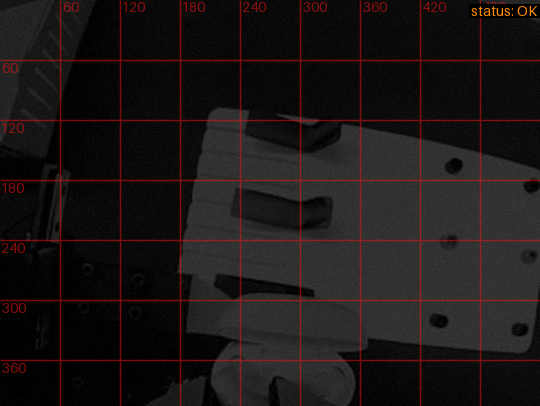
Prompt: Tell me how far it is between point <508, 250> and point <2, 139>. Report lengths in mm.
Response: I get 412 mm.

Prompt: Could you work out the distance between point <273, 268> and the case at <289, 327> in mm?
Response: 161 mm

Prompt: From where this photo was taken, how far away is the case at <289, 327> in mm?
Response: That's 111 mm.

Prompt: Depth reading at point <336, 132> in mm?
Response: 253 mm, roughly.

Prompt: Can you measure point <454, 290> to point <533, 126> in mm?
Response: It comes to 182 mm.

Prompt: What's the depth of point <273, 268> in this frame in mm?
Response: Roughly 272 mm.

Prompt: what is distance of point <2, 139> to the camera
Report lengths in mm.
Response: I'd estimate 238 mm.

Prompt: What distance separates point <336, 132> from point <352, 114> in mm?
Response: ~60 mm

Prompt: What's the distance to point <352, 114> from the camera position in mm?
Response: That's 303 mm.

